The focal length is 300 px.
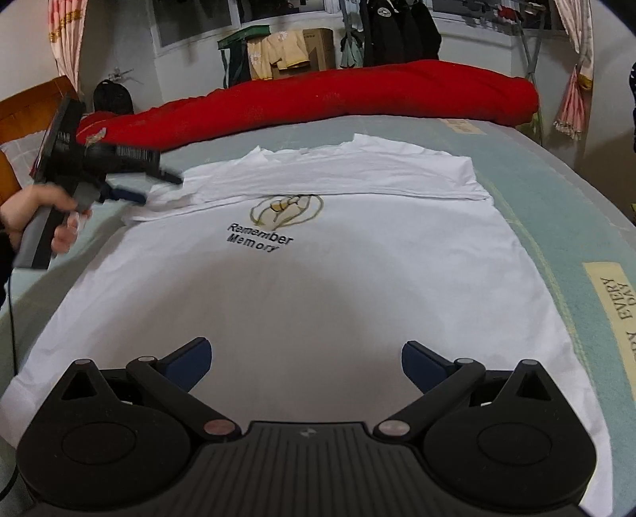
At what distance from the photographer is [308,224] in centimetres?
27.7

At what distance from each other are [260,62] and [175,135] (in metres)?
1.18

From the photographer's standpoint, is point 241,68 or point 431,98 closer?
point 431,98

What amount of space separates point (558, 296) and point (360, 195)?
224 mm

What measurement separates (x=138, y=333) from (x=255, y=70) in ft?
5.89

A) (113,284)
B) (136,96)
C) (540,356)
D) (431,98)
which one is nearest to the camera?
(540,356)

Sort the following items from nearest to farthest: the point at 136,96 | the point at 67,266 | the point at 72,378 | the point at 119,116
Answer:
the point at 72,378, the point at 67,266, the point at 119,116, the point at 136,96

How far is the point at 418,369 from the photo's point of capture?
4.28 inches

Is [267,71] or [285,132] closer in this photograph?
[285,132]

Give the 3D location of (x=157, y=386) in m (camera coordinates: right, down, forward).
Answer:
(-0.044, 0.033, 0.073)

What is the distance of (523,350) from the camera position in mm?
151

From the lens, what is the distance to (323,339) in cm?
18.3

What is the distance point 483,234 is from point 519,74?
2.53 m

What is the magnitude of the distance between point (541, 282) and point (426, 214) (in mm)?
130

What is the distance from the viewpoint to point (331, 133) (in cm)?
54.5

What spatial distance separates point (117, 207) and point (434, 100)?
72.7 centimetres

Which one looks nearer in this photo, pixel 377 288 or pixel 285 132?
pixel 377 288

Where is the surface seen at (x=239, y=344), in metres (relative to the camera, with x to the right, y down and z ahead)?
(-0.045, 0.047, 0.186)

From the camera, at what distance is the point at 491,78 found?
0.56m

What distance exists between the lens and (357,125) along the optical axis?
575mm

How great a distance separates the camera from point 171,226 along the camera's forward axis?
1.047 ft

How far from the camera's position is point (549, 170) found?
36.6 cm

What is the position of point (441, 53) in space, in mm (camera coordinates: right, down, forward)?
(1042, -1729, 1663)
